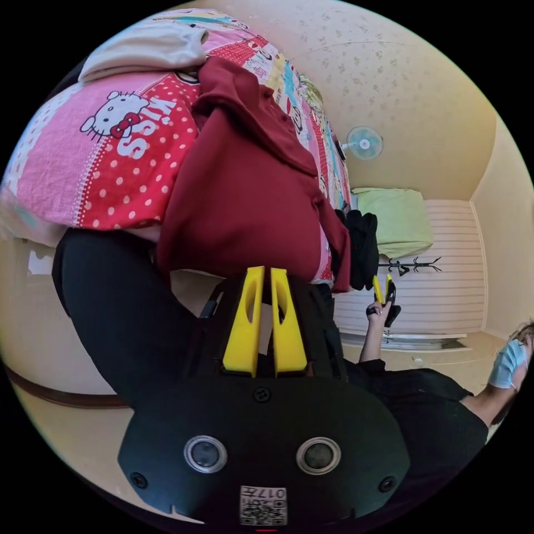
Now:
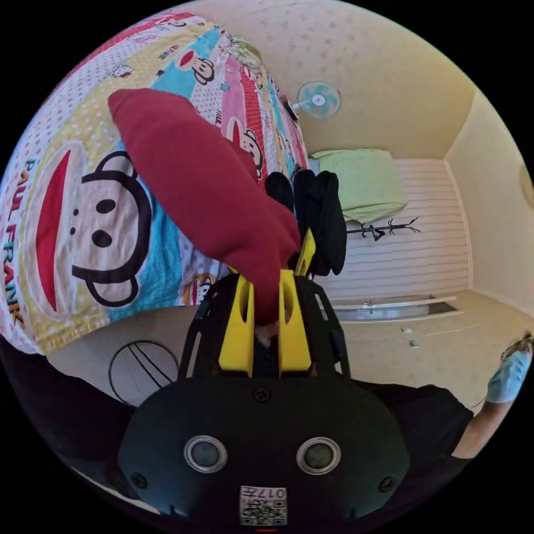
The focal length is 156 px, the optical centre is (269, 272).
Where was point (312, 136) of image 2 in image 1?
[355, 175]
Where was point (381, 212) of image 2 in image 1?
[408, 250]
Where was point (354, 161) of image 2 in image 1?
[388, 199]
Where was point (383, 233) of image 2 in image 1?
[408, 269]
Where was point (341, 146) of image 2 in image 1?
[379, 185]
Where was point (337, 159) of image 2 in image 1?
[374, 197]
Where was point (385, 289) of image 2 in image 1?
[403, 323]
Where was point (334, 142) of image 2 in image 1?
[373, 181]
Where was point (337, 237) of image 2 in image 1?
[373, 261]
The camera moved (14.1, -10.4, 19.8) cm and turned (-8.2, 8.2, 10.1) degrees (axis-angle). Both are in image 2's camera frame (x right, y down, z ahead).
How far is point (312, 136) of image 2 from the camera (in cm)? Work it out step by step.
Same point in image 1: (355, 175)
Lens distortion: too large to triangulate
Depth ≈ 149.6 cm
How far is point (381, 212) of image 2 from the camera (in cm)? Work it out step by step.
Same point in image 1: (408, 250)
Lens distortion: too large to triangulate
Depth ≈ 174.1 cm
